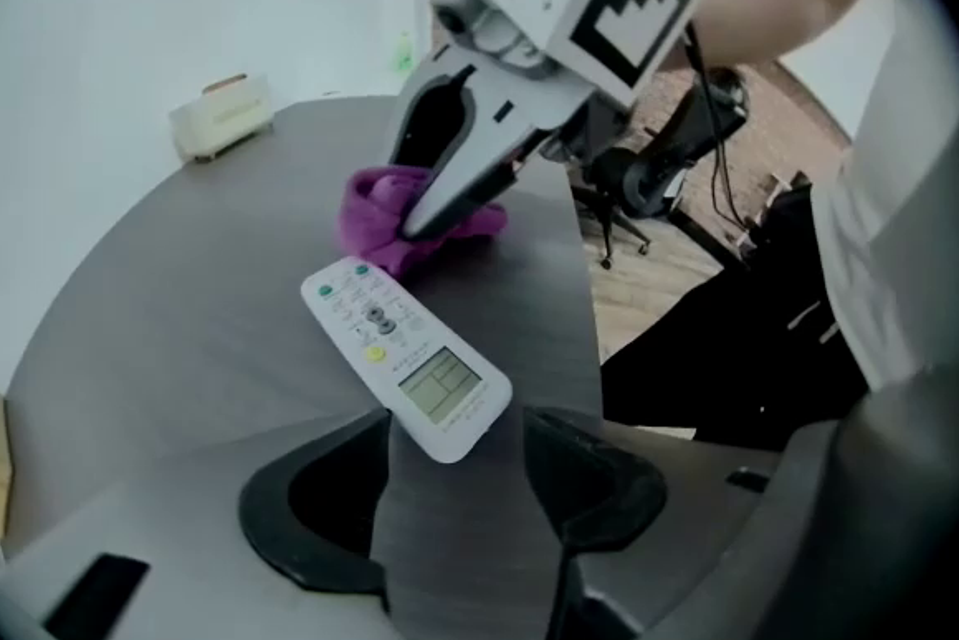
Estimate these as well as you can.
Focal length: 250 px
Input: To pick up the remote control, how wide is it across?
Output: Probably around 5 cm.
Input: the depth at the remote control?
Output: Roughly 11 cm from the viewpoint.
